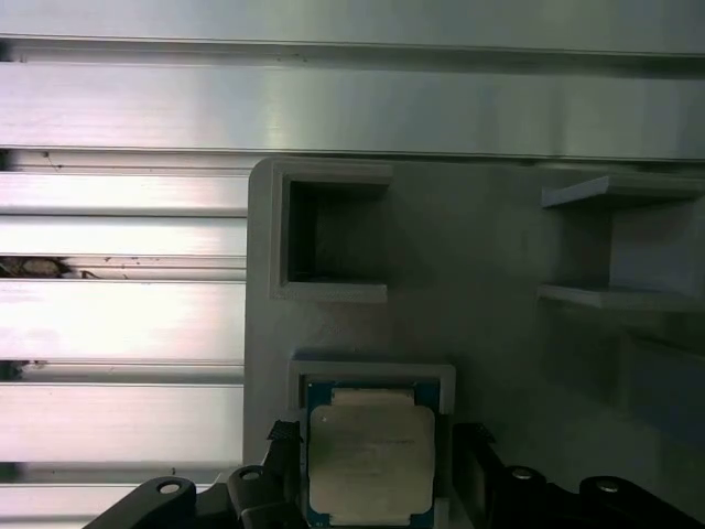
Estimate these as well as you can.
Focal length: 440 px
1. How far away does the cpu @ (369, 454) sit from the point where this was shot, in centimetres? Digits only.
14.8
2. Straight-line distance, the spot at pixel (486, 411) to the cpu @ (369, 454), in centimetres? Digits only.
4.9
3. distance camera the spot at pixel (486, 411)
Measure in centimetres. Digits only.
16.4
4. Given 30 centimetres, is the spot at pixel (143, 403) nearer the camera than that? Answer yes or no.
yes
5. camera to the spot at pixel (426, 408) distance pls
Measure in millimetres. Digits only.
148
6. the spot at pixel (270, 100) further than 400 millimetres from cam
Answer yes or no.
no
